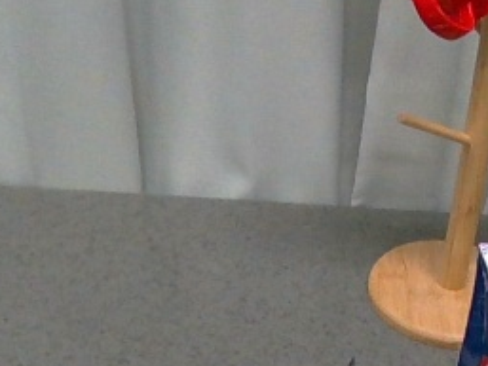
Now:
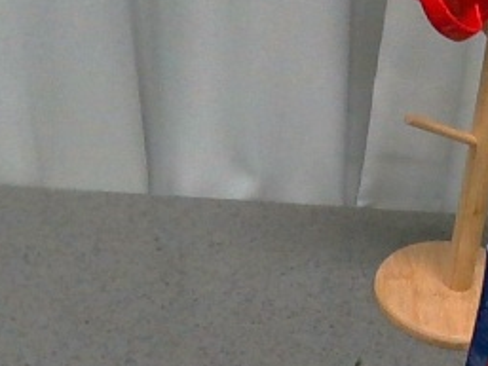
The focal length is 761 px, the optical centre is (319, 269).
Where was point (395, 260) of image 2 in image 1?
[389, 259]
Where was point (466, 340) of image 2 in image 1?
[459, 339]
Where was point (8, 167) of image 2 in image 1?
[1, 167]
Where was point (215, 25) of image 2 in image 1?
[208, 24]
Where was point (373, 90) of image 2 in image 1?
[366, 89]
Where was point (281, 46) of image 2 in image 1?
[275, 45]
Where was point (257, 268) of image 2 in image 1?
[251, 267]
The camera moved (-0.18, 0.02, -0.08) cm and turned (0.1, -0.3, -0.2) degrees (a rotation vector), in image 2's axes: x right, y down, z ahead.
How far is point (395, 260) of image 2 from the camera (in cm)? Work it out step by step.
In image 1: (389, 259)
Lens distortion: small
With the camera's turn undone = (389, 259) rotated by (-0.1, 0.3, 0.2) degrees = (393, 261)
Shift in x = 393 - 395 = -2 px, too small to triangulate
Depth by eye ≈ 61.6 cm
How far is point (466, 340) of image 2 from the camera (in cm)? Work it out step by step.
In image 1: (459, 339)
Lens distortion: small
With the camera's turn undone = (459, 339) rotated by (-0.1, 0.3, 0.2) degrees = (463, 341)
Shift in x = 463 - 466 = -3 px, too small to triangulate
Depth by eye ≈ 53.6 cm
